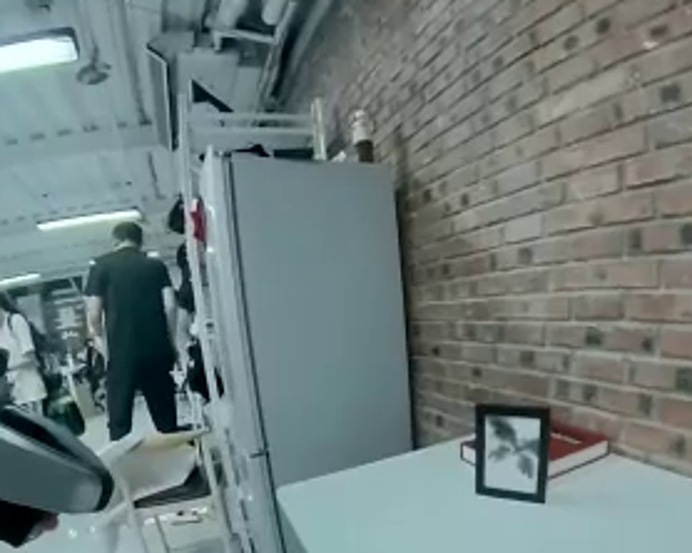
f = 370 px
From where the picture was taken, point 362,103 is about 60.8 inches away.
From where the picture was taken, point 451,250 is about 42.6 inches away.
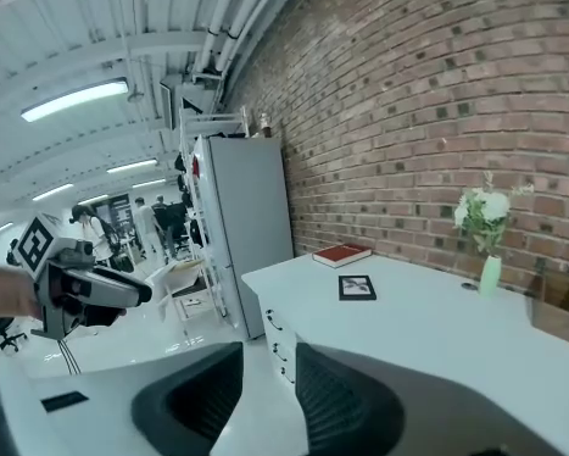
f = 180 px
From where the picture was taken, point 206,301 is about 78.0 inches away.
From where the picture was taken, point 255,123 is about 67.2 inches away.
